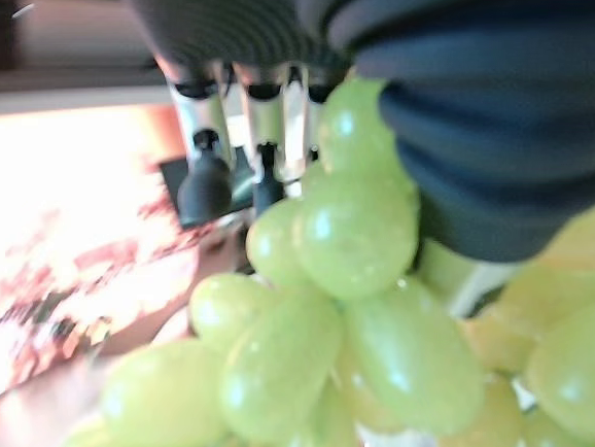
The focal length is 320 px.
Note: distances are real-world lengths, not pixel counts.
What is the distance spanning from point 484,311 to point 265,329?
5.4cm

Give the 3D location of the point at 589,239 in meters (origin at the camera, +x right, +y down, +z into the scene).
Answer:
(0.075, 0.004, 0.083)

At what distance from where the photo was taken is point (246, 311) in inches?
3.28

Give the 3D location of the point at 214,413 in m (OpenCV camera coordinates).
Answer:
(-0.017, 0.040, 0.066)

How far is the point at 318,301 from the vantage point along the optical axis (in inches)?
2.86

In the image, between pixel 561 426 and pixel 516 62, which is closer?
pixel 516 62

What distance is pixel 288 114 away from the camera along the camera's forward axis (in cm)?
12.9

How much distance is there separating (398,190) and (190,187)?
0.294 ft

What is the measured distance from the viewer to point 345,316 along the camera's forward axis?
0.073 m

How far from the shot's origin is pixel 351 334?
0.073 meters

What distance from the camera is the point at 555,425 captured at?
0.087 metres

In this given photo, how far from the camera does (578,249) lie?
85 millimetres

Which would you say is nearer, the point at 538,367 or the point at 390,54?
the point at 390,54

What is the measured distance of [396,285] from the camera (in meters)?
0.067

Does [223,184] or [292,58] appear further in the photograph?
[223,184]

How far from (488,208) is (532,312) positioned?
0.062 m

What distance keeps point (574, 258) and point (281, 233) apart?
7.8cm

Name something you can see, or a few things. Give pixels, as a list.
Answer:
- grapes (356, 238)
